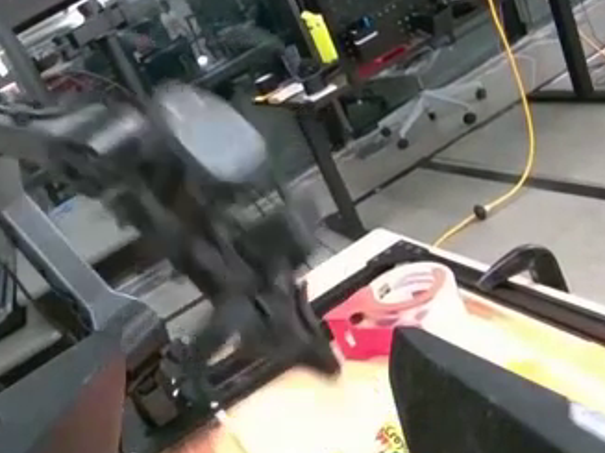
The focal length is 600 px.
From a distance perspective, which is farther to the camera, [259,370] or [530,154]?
[530,154]

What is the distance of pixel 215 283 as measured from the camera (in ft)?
1.410

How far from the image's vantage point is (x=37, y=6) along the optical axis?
3154 millimetres

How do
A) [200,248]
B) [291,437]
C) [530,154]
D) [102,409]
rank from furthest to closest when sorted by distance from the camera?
[530,154] → [291,437] → [200,248] → [102,409]

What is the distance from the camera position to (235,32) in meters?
3.733

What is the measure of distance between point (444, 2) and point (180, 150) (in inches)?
89.86

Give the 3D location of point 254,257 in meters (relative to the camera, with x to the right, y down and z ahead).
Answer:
(-0.035, 0.022, 0.426)

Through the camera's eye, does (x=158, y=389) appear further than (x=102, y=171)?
Yes

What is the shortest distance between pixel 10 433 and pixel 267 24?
156.87 inches

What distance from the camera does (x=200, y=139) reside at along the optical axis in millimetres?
414

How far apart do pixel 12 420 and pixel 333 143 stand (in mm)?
3933

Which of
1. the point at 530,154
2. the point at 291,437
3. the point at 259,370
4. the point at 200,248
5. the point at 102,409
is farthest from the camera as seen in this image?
the point at 530,154

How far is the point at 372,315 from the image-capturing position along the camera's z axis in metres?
0.649

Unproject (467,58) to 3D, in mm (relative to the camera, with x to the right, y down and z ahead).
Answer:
(1059, -1106, 4196)

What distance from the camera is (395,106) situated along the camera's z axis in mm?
4112

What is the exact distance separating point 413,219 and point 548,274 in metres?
2.257

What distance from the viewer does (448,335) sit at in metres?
0.635

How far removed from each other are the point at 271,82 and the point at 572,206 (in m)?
1.503

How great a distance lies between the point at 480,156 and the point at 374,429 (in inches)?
112.86

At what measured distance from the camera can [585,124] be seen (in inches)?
120.30

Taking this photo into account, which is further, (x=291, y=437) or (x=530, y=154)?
(x=530, y=154)

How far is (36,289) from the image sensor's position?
3.282 ft

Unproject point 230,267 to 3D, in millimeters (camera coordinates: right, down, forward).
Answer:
(-53, 29, 427)
